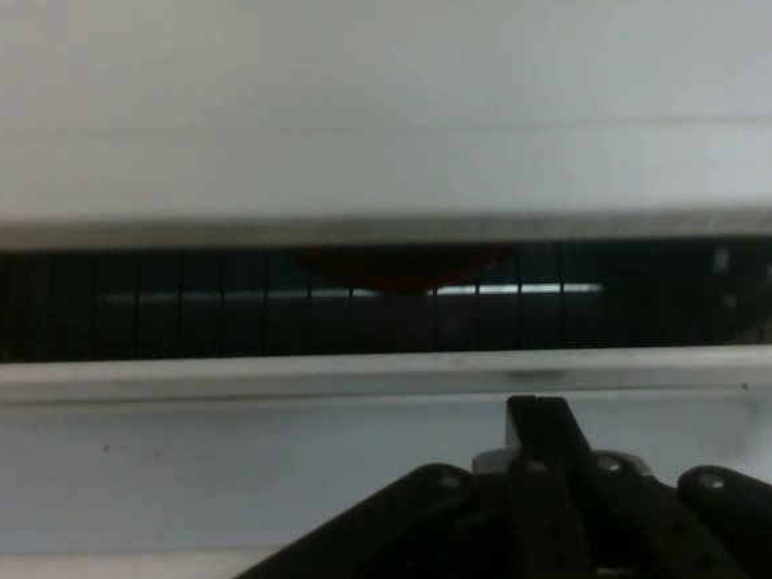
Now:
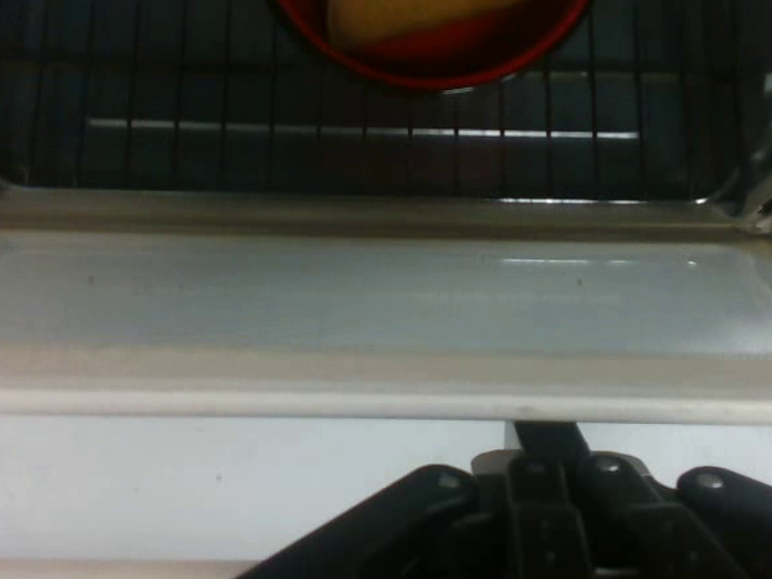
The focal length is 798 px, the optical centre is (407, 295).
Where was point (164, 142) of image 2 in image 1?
[168, 315]
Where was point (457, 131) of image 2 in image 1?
[436, 291]
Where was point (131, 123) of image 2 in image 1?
[138, 298]
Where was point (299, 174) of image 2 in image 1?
[293, 338]
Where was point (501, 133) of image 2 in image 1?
[476, 289]
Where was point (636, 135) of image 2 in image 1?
[599, 287]
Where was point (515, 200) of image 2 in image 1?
[492, 355]
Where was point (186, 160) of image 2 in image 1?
[188, 331]
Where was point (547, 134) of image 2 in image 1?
[518, 289]
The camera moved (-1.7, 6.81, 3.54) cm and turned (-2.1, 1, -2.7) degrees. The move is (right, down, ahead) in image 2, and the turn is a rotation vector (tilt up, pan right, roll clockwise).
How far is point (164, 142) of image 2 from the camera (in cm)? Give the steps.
Same point in image 1: (168, 315)
Lens distortion: small
With the camera's turn undone = (168, 315) rotated by (2.1, -1, 2.7) degrees = (153, 274)
Shift in y = 274 - 142 = 132 px
Pixels from centre = 274 - 295 = -21 px
Depth = (focal length · move down - pixels from centre · move ahead) / shift = (798 · 6.81 - (-21) · 3.54) / 132 = (5434.38 - (-74.34)) / 132 = 5508.72 / 132 = 41.7 cm
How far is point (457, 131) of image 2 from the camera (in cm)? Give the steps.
Same point in image 1: (436, 291)
Lens distortion: small
With the camera's turn undone = (436, 291) rotated by (2.1, -1, 2.7) degrees = (423, 263)
Shift in y = 263 - 131 = 132 px
Pixels from centre = 263 - 295 = -32 px
Depth = (focal length · move down - pixels from centre · move ahead) / shift = (798 · 6.81 - (-32) · 3.54) / 132 = (5434.38 - (-113.28)) / 132 = 5547.66 / 132 = 42.0 cm
